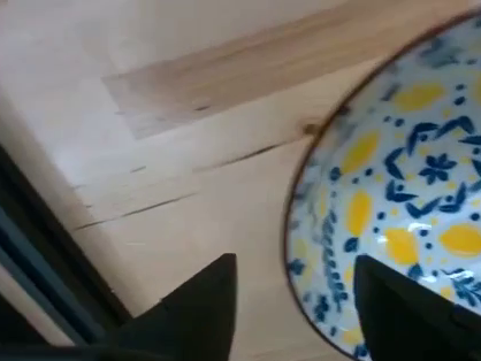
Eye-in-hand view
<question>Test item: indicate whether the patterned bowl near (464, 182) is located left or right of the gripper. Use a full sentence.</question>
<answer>The lateral correction needed for the patterned bowl near (464, 182) is to the right.</answer>
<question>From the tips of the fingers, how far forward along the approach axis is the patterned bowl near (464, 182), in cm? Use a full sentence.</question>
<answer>The patterned bowl near (464, 182) lies ahead of the gripper tips, along the gripper axis, by 3.9 centimetres.</answer>
